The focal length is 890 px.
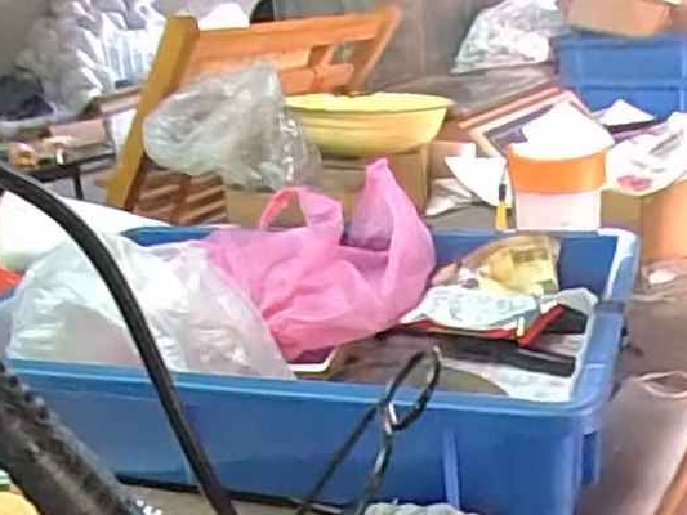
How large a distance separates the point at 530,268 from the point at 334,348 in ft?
0.552

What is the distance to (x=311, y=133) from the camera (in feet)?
3.150

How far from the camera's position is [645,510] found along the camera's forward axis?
0.444 meters

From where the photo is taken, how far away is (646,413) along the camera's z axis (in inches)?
21.03

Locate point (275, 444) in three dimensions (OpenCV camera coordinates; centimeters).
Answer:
(-3.5, 9.6, 45.7)

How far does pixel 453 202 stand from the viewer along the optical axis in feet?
3.318

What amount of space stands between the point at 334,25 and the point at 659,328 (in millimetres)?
739

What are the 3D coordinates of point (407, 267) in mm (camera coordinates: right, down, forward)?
(46, 7, 640)

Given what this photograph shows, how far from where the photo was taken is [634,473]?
0.474m

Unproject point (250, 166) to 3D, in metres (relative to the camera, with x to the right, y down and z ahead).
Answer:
(-0.095, -0.093, 0.916)

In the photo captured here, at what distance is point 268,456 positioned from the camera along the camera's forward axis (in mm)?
462

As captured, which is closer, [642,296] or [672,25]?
[642,296]

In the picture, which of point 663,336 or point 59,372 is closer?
point 59,372

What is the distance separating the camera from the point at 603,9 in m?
1.448

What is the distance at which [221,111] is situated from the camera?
893 mm

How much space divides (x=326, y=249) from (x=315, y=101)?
40.5cm

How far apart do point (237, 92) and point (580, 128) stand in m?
0.608

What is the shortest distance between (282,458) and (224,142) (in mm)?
478

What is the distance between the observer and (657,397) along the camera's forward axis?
555 mm

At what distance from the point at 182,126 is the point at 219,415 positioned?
1.610 ft

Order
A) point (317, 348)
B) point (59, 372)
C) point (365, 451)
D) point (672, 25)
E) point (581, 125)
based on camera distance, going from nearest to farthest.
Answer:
point (365, 451) → point (59, 372) → point (317, 348) → point (581, 125) → point (672, 25)

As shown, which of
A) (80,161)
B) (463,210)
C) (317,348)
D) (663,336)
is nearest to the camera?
(317,348)

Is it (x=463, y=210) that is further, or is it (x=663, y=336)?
(x=463, y=210)
